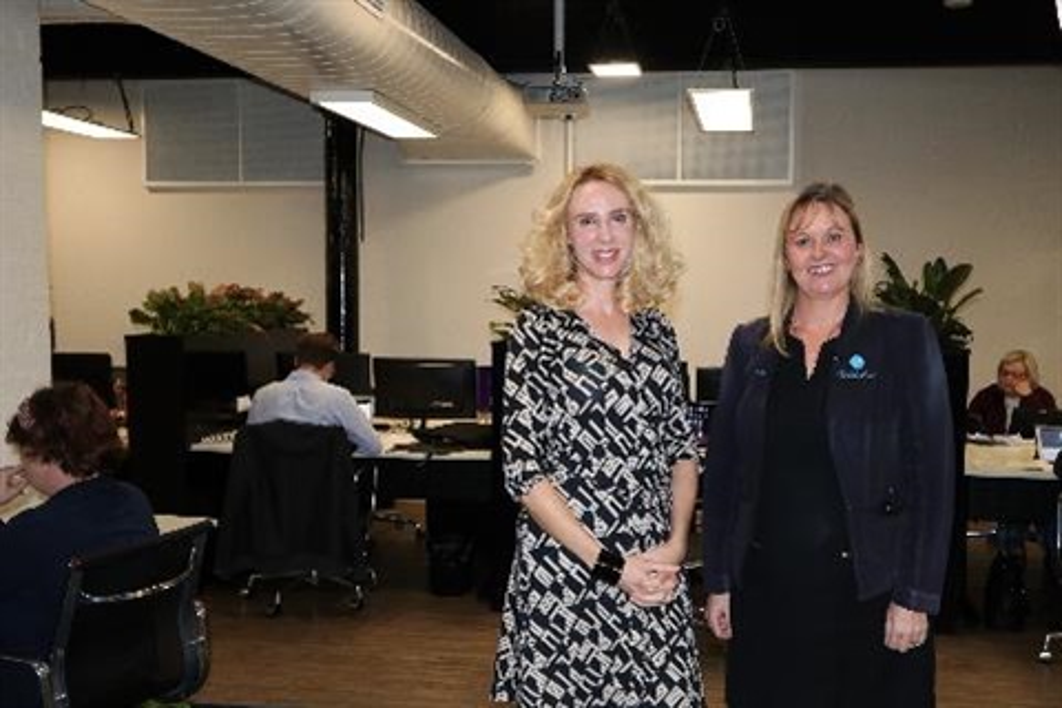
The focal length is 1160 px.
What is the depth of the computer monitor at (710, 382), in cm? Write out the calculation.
Endpoints: (708, 366), (708, 402)
Real size ≈ 21.9 cm
Apparent size = 402 − 366 = 36 px
Distance = focal length × real size / apparent size = 1160 × 21.9 / 36 = 705.7 cm
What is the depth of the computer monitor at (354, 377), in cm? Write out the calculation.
Endpoints: (354, 352), (354, 396)
Real size ≈ 26.7 cm
Apparent size = 396 − 352 = 44 px
Distance = focal length × real size / apparent size = 1160 × 26.7 / 44 = 703.9 cm
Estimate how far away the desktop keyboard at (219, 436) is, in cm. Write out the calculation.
Endpoints: (198, 441), (235, 436)
Real size ≈ 20.7 cm
Apparent size = √((235 − 198)² + (441 − 436)²) = 37 px
Distance = focal length × real size / apparent size = 1160 × 20.7 / 37 = 649.0 cm
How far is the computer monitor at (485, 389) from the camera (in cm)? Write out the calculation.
Endpoints: (484, 365), (484, 412)
Real size ≈ 28.2 cm
Apparent size = 412 − 365 = 47 px
Distance = focal length × real size / apparent size = 1160 × 28.2 / 47 = 696.0 cm
